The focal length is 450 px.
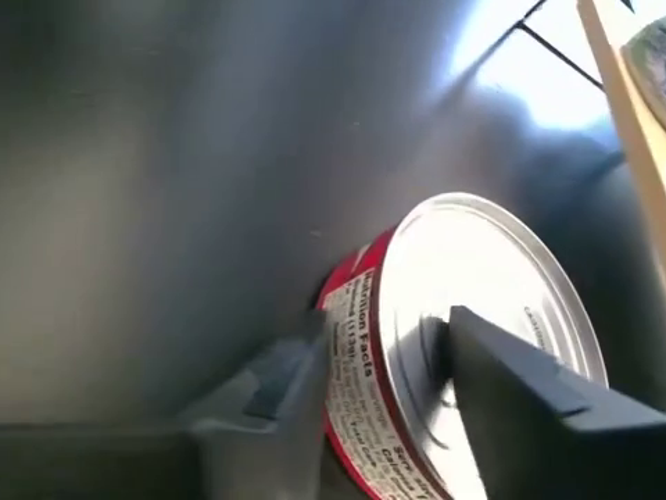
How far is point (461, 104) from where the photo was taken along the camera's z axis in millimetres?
184

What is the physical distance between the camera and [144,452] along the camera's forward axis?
3.5cm

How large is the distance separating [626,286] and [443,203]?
5.95 inches

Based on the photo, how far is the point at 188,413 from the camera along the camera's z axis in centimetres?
6.2

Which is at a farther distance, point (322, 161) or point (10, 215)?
point (322, 161)

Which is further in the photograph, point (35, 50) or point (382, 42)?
point (382, 42)

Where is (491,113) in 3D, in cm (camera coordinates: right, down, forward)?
(7.0, -6.0, 19.6)

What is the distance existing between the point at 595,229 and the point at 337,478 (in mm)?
178

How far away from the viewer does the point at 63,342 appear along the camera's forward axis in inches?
3.15

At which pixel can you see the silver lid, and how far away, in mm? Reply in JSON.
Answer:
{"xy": [508, 290], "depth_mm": 116}

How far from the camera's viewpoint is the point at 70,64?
101 mm

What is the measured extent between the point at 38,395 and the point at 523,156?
19.3cm

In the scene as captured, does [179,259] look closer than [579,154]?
Yes

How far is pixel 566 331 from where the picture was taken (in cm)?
12.5

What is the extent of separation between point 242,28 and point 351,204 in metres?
0.06

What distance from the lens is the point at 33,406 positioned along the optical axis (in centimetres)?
7.6

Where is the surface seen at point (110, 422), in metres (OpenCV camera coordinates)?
(-0.039, 0.030, 0.080)

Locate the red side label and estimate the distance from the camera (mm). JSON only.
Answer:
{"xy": [350, 346], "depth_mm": 93}

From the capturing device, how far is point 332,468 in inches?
4.06
